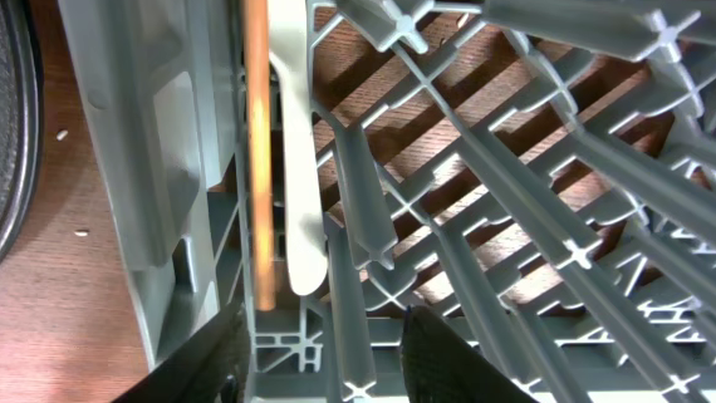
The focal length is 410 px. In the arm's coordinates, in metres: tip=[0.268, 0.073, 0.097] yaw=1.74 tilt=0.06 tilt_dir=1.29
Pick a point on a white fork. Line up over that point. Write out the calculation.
White fork: at (298, 139)
Spot straight below the gripper: (315, 177)
Offset right in the picture ≈ -0.006 m
Offset up in the picture ≈ 0.016 m
Picture right, in the arm's axes = (cos(yaw), sin(yaw)) = (cos(1.74), sin(1.74)) = (-0.168, 0.986)
Picture up, in the arm's axes = (-sin(yaw), cos(yaw)) = (-0.986, -0.168)
Move = offset right * picture right + offset up * picture up = -0.006 * (-0.168, 0.986) + 0.016 * (-0.986, -0.168) = (-0.015, -0.009) m
New position = tip + move = (0.268, 0.073) + (-0.015, -0.009) = (0.253, 0.064) m
Length of the move = sqrt((-0.015)^2 + (-0.009)^2) = 0.017 m
Lined up to begin with (within 0.02 m)? 0.017 < 0.02, so yes
